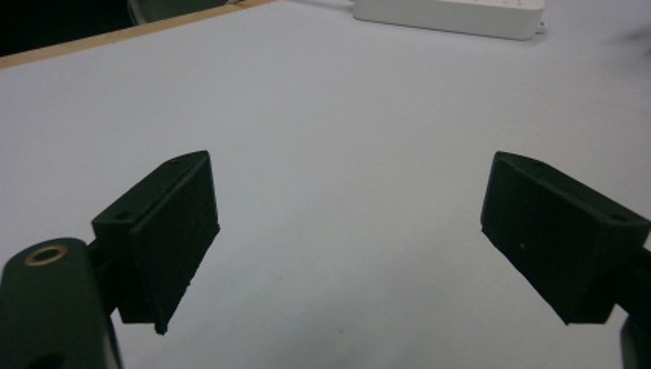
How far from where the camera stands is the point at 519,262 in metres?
0.089

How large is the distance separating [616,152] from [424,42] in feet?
0.689

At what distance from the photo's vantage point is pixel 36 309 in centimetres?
5.2

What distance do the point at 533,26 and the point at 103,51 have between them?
46.4cm

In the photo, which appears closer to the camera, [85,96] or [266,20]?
[85,96]

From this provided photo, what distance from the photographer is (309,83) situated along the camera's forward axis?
301 millimetres

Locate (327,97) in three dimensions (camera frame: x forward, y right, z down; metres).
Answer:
(0.283, 0.002, -0.074)

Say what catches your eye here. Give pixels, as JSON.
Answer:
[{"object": "strip", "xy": [452, 16]}]

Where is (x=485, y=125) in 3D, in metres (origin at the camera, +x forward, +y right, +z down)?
(0.249, 0.120, -0.045)

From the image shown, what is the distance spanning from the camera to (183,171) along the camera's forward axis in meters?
0.087

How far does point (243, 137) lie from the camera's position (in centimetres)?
24.7

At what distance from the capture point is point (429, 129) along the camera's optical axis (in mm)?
246

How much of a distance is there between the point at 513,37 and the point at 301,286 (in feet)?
1.162

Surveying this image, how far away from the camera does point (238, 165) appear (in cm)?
22.4

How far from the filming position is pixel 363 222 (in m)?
0.188

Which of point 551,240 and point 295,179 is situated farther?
point 295,179

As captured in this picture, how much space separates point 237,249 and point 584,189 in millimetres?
150

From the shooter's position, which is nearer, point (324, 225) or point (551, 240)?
point (551, 240)
